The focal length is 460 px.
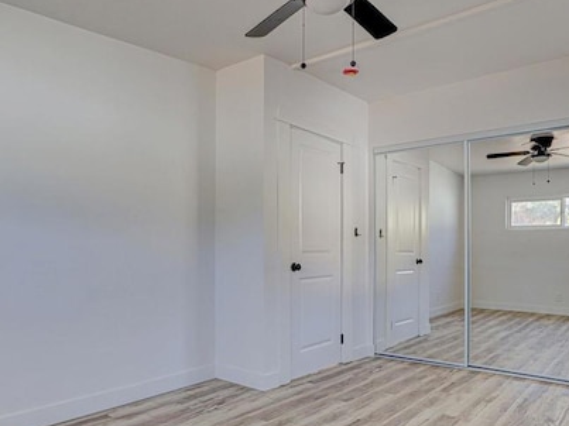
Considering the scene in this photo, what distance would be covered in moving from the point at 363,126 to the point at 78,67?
2.75m

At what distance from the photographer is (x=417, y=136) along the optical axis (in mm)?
4567

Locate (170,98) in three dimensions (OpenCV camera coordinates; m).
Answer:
(-0.91, -0.90, 3.72)

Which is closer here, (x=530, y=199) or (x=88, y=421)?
(x=88, y=421)

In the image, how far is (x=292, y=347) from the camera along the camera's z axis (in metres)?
3.79

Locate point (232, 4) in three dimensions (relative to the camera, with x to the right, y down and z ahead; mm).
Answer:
(-325, -1283, 2967)

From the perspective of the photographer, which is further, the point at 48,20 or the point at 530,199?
the point at 530,199

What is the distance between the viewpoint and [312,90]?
419 cm

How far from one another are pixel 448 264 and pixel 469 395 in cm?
140

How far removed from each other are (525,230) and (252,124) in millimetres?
2631

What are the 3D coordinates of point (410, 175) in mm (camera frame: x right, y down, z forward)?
(1277, -370, 4739)

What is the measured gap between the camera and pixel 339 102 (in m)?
4.51

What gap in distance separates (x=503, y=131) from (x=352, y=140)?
53.1 inches

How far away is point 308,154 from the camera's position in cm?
410

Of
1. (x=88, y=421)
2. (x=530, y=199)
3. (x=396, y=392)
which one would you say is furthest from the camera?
(x=530, y=199)

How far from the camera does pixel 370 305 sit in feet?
15.4

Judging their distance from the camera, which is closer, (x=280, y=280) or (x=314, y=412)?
(x=314, y=412)

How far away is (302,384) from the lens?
3.66 m

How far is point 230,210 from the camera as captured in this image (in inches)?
151

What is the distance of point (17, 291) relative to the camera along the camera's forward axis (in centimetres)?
277

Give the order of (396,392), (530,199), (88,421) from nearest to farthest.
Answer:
1. (88,421)
2. (396,392)
3. (530,199)

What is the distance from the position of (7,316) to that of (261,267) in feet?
5.68

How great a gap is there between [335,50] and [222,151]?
3.98 feet
